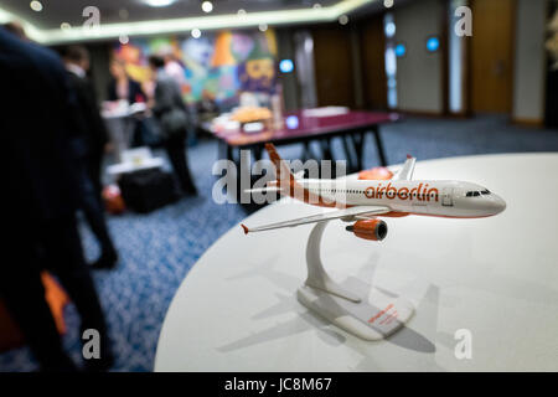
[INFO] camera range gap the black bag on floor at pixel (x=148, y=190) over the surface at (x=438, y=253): 215.9 cm.
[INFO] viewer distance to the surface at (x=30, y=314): 112.6 cm.
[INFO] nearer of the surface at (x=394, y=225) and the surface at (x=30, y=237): The surface at (x=394, y=225).
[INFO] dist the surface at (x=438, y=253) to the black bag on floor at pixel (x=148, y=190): 244.1 cm.
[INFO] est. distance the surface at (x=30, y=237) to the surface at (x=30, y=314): 19.4 cm.
